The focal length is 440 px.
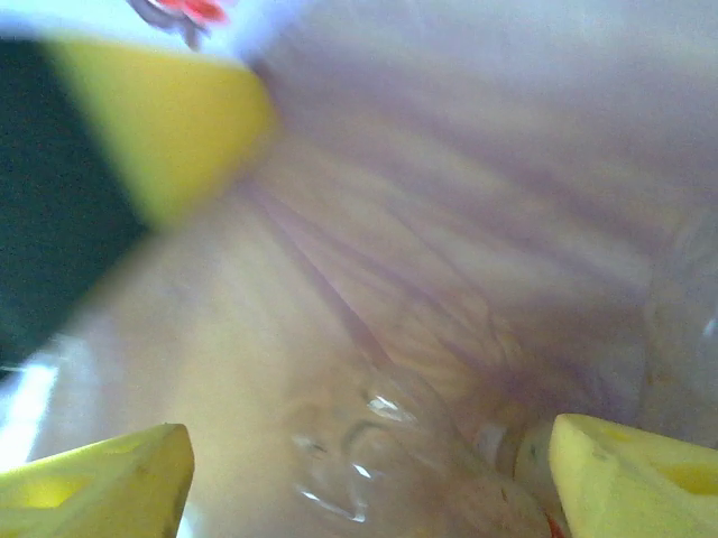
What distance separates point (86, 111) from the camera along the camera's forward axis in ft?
0.233

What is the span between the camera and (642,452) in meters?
0.071

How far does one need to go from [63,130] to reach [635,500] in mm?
106

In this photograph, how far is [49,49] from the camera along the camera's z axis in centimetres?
6.6

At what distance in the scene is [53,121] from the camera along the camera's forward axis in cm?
6.8

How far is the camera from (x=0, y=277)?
7.0cm

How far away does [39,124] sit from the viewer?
67 millimetres

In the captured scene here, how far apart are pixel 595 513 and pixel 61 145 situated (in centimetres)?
11.0

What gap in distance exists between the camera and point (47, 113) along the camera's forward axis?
6.8cm

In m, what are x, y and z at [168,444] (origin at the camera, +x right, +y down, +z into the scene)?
(-0.038, 0.034, 0.085)

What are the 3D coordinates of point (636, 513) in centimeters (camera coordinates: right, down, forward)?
(4.1, 3.7, 6.5)

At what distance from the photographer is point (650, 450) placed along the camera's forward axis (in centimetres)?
7.2

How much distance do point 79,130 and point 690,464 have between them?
0.371 feet

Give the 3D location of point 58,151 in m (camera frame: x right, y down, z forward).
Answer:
(-0.049, -0.019, 0.070)

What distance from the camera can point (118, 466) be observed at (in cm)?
7.2
